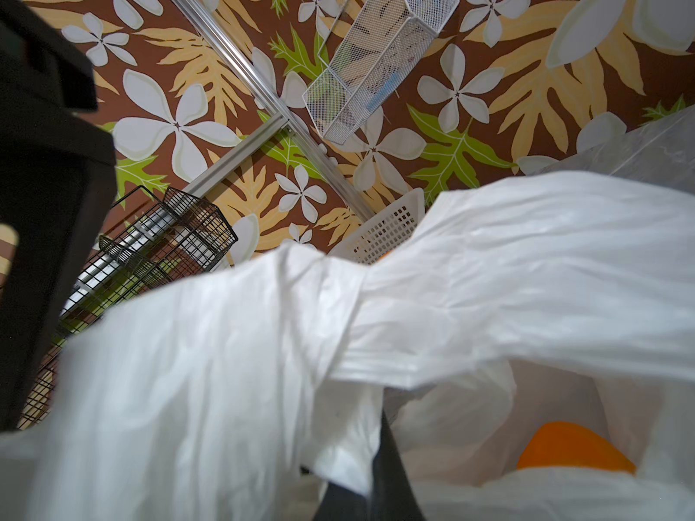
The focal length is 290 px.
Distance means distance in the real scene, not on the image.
Q1. how far is it point x=114, y=179 to point x=376, y=150
A rough figure will do.
A1. ~681 millimeters.

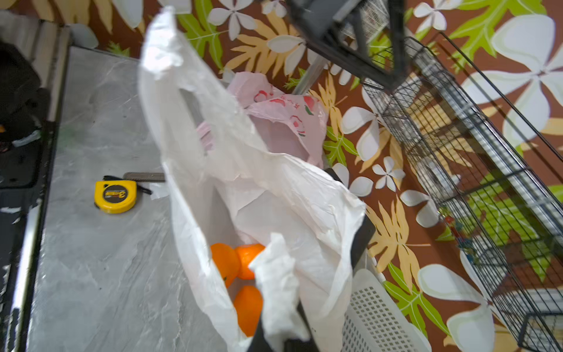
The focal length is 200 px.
Q2. how far is it the pink plastic bag at x=283, y=122 to point x=113, y=174
A rough figure will do.
A2. ~376 millimeters.

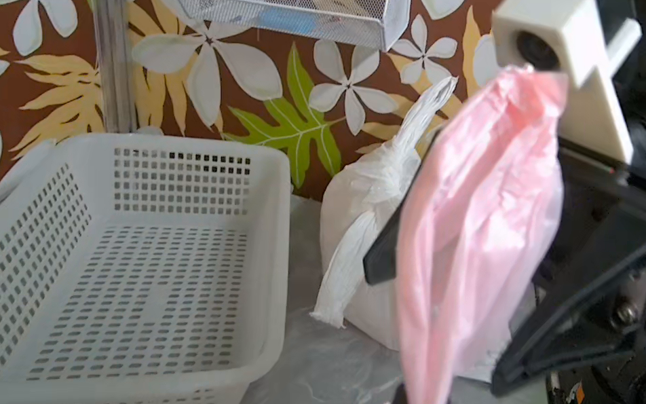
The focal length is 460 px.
Q3. how far is it point x=13, y=332 to the white bag at x=368, y=204
A rough figure will do.
A3. ~344 millimeters.

